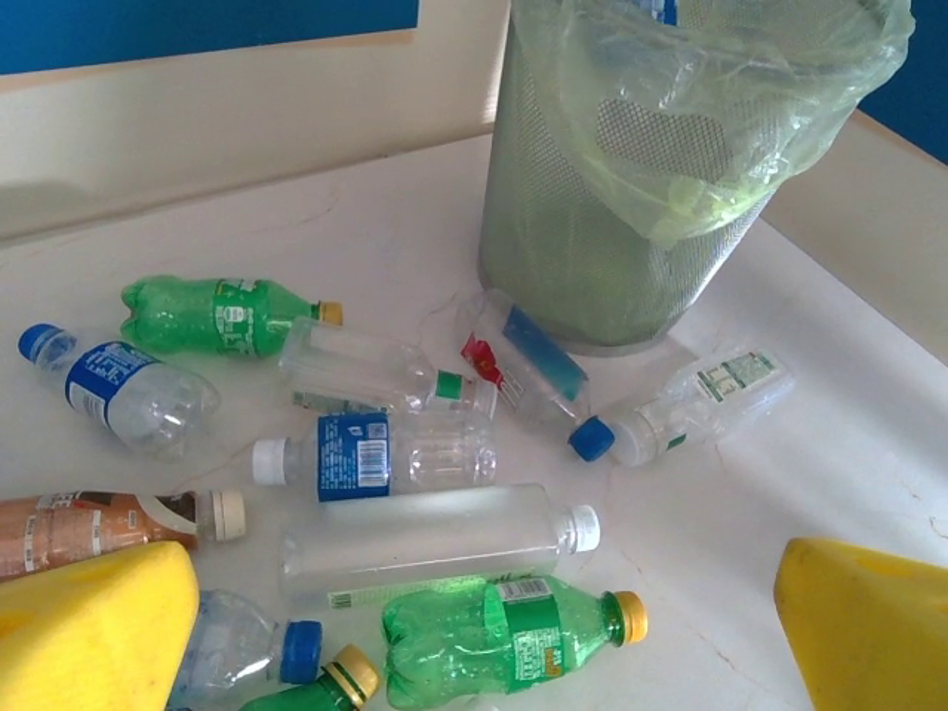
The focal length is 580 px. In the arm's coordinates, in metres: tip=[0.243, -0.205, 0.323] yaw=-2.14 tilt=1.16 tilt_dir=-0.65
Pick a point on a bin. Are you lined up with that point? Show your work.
Bin: at (571, 252)
Spot straight below the gripper: below the picture
Error right in the picture ≈ 0.102 m
Error up in the picture ≈ 0.315 m
Picture right, in the arm's axes = (cos(yaw), sin(yaw)) = (cos(-2.14), sin(-2.14)) = (-0.539, -0.842)
Picture up, in the arm's axes = (-sin(yaw), cos(yaw)) = (0.842, -0.539)
Move = error right × picture right + error up × picture up = 0.102 × (-0.539, -0.842) + 0.315 × (0.842, -0.539) = (0.210, -0.256) m
Target = tip + move = (0.243, -0.205) + (0.210, -0.256) = (0.453, -0.461) m
Length of the move = √(0.210² + (-0.256)²) = 0.331 m
Lined up (within 0.02 m)? 0.331 ≥ 0.02, so no
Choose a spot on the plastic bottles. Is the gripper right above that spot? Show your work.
Plastic bottles: at (431, 542)
Spot straight below the gripper: below the picture
Error right in the picture ≈ 0.011 m
Error up in the picture ≈ 0.105 m
Picture right, in the arm's axes = (cos(yaw), sin(yaw)) = (cos(-2.14), sin(-2.14)) = (-0.539, -0.842)
Picture up, in the arm's axes = (-sin(yaw), cos(yaw)) = (0.842, -0.539)
Move = error right × picture right + error up × picture up = 0.011 × (-0.539, -0.842) + 0.105 × (0.842, -0.539) = (0.082, -0.066) m
Target = tip + move = (0.243, -0.205) + (0.082, -0.066) = (0.325, -0.271) m
Length of the move = √(0.082² + (-0.066)²) = 0.105 m
Lined up (within 0.02 m)? 0.105 ≥ 0.02, so no
